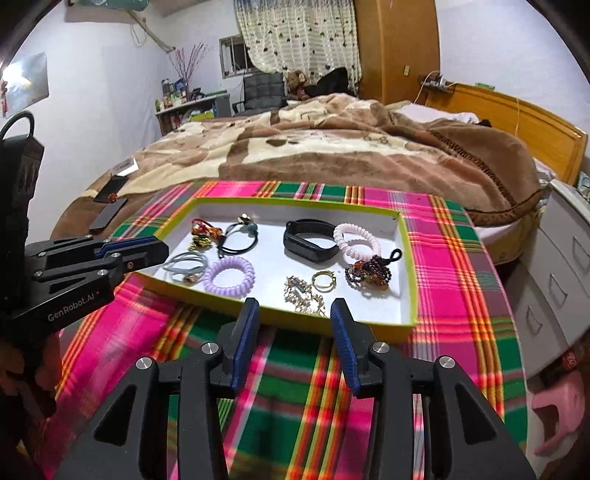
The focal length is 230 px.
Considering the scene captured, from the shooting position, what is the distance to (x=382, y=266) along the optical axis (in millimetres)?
196

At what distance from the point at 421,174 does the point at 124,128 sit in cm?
225.3

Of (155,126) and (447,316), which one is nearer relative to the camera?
(447,316)

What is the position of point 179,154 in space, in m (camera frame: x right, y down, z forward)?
(-0.462, -0.378, 0.780)

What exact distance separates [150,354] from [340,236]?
22.0 cm

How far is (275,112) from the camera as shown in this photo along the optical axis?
3.702 feet

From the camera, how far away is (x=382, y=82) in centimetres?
137.1

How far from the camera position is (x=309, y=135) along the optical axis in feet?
2.739

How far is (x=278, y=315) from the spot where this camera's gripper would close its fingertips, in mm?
41

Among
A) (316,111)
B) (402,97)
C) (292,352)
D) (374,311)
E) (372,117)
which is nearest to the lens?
(292,352)

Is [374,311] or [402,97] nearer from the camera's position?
[374,311]

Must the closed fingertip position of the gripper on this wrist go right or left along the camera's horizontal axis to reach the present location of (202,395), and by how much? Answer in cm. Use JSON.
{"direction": "left", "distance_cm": 2.9}

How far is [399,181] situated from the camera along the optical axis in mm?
484

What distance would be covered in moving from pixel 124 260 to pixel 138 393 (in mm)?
107

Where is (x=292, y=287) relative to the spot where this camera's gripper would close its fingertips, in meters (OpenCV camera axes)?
(-0.002, 0.001, 0.084)

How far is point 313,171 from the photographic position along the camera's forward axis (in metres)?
0.566

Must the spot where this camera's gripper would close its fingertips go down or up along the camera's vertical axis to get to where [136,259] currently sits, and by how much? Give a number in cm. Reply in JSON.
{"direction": "up", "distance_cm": 2.8}

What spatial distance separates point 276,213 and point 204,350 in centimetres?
22.9

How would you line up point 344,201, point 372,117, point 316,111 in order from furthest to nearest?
point 316,111 > point 372,117 > point 344,201

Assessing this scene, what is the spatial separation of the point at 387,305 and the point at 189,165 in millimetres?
738

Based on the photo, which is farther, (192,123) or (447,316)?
(192,123)

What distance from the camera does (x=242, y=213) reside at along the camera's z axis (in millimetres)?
301

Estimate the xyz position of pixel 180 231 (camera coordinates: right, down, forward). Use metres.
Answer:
(-0.154, -0.022, 0.282)

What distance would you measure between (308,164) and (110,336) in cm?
58.4

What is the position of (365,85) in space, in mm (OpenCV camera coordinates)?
(728, -1633, 1777)

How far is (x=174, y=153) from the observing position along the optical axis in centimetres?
80.7

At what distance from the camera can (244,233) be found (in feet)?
0.920
